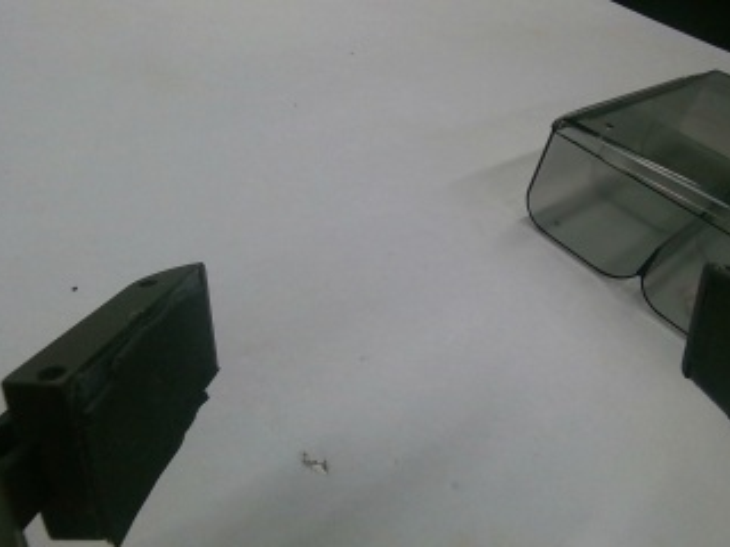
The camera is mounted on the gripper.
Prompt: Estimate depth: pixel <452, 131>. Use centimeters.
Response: 28.3cm

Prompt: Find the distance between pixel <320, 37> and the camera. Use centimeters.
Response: 35.5cm

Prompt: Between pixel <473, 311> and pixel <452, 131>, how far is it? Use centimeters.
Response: 14.2cm

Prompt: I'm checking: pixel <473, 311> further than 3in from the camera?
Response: yep

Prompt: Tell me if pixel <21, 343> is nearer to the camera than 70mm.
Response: nope

